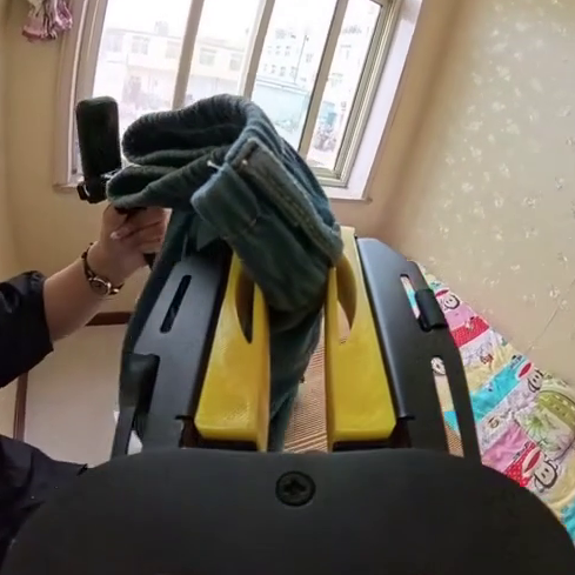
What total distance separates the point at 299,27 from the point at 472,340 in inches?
81.22

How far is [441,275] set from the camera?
2087 mm

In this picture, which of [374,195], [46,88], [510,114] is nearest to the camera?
[46,88]

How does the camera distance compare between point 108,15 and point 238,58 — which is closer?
point 108,15

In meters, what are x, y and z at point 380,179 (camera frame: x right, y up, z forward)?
(0.670, 0.764, 2.226)

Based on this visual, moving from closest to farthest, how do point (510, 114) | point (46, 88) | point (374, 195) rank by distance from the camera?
point (46, 88) < point (510, 114) < point (374, 195)

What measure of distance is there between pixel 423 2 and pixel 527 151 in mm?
1172

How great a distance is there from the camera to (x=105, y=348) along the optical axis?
6.021 ft

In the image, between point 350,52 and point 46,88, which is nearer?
point 46,88

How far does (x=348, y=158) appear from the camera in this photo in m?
2.239

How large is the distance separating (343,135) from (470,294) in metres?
1.393

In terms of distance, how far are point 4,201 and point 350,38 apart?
7.430 ft

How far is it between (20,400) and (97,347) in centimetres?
56.7

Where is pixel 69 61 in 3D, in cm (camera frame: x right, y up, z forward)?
(-98.7, 95.1, 105.3)

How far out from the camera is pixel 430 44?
169.2 centimetres

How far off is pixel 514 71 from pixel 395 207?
1.280m

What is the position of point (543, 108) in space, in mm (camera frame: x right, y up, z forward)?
(1404, 915, 1286)

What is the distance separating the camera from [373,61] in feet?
6.118

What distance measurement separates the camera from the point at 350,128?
6.985 feet

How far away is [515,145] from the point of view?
1491mm

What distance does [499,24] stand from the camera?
133.3 cm

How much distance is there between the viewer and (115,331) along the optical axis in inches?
77.19

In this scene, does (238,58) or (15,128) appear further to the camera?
(238,58)
